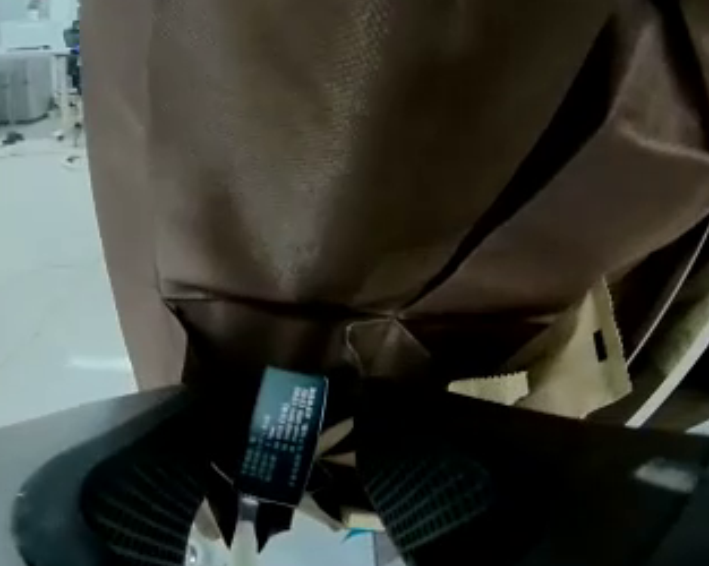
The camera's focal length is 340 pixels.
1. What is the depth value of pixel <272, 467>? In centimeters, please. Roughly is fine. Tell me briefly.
Close to 9 cm.
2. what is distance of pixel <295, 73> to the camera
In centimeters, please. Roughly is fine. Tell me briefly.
Approximately 7 cm.
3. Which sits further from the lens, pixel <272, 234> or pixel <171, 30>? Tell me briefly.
My answer is pixel <272, 234>.
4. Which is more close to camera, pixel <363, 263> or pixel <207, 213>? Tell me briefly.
Pixel <207, 213>, it seems.
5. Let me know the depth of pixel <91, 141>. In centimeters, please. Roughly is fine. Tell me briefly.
The camera is 9 cm from pixel <91, 141>.
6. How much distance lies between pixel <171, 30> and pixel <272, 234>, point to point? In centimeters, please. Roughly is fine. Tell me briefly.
Somewhere around 7 cm.
